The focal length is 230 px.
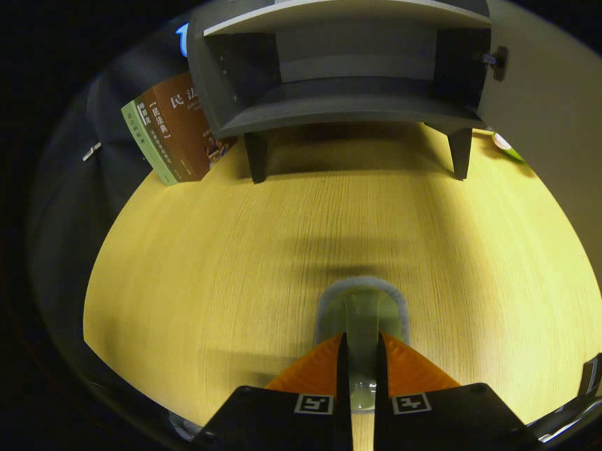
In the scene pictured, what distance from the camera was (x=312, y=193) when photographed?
32.4 centimetres

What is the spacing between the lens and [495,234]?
0.206 metres

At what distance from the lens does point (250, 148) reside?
339 mm

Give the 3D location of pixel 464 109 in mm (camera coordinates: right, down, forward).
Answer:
(199, -188, 210)

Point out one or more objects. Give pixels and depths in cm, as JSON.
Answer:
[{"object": "grey-rimmed sponge", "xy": [363, 309], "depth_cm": 14.1}, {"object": "wooden table", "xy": [204, 261], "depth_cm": 30.2}, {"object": "cabinet", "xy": [343, 72], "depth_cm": 42.5}]

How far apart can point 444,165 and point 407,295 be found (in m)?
0.250

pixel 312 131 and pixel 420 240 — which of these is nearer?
pixel 420 240

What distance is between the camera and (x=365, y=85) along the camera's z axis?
1.082 ft

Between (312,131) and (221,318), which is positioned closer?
(221,318)

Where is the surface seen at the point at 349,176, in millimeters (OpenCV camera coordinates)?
(68, -85, 329)

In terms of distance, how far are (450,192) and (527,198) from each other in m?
0.142

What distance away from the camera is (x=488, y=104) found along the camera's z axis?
6.04 inches

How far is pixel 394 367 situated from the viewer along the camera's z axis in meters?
0.085

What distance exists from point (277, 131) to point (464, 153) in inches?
15.33

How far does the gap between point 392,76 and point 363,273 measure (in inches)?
20.36

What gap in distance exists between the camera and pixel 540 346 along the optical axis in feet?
0.338

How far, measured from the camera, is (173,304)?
0.276m

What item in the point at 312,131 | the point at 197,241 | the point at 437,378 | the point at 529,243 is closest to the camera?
the point at 437,378
